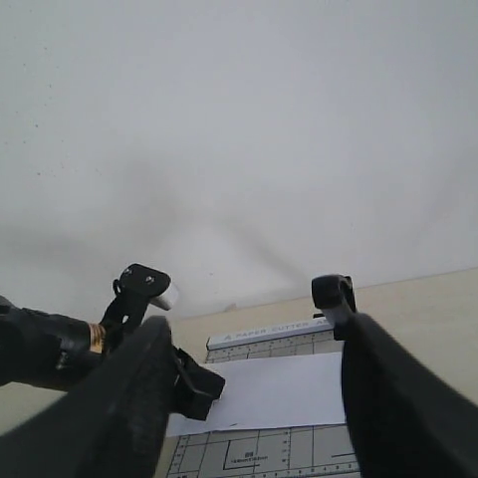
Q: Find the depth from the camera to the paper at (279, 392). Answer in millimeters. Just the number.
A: 503
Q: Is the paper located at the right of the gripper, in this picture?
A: Yep.
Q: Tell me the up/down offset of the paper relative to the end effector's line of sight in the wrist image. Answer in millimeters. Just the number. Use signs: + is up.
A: -271
